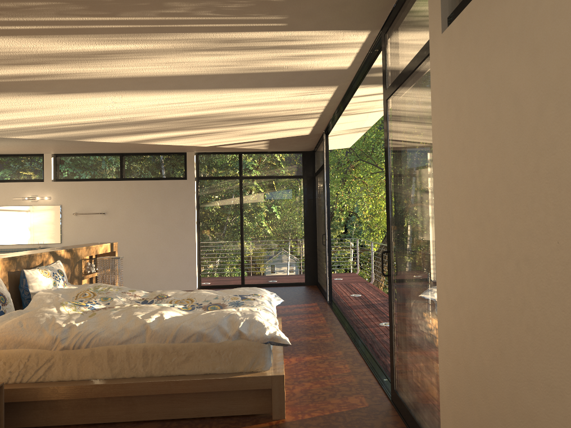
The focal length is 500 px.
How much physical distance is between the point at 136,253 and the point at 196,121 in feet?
14.9

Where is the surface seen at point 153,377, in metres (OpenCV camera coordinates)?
(-0.81, 1.00, 3.12)

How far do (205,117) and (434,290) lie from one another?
11.1 feet

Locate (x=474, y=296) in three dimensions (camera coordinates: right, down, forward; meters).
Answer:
(0.68, 0.30, 1.75)

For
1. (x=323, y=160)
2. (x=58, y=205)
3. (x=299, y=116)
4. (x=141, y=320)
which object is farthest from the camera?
(x=58, y=205)

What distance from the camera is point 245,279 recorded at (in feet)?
30.0

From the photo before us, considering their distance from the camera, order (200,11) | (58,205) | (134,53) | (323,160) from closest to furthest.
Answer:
(200,11) < (134,53) < (323,160) < (58,205)

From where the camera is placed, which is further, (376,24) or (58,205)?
(58,205)

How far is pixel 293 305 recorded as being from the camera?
706 cm

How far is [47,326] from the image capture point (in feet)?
10.6

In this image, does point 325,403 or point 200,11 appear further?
point 325,403

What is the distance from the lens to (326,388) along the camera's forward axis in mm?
3558

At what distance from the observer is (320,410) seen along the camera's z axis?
316cm

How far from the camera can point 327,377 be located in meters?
3.82

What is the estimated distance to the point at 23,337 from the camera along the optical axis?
3151mm

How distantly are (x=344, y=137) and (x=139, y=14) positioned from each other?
605cm

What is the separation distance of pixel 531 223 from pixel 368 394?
2400 mm

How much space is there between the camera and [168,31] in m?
2.79

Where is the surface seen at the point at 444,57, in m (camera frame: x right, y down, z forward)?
(0.66, -0.65, 2.00)

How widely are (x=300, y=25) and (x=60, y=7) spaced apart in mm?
1309

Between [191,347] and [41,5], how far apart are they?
2.02 metres

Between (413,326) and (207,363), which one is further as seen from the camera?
(207,363)

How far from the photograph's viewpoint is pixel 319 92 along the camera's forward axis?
189 inches
